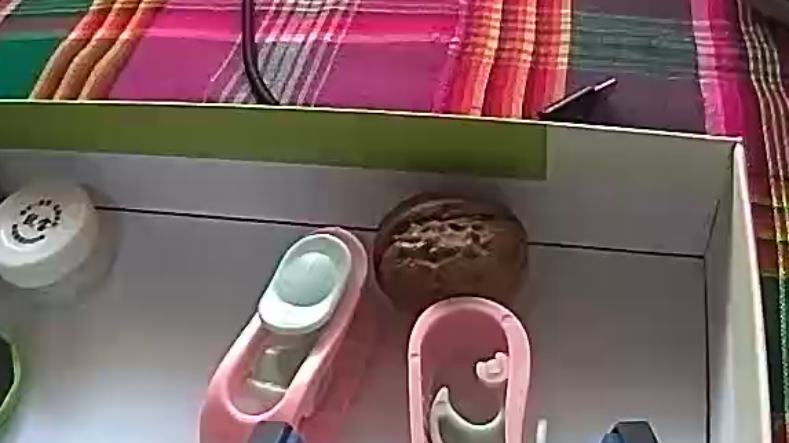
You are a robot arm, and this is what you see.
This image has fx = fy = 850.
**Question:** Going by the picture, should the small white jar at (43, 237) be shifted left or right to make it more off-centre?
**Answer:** left

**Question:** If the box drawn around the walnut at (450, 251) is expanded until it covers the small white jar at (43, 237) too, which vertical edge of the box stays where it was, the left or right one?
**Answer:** right

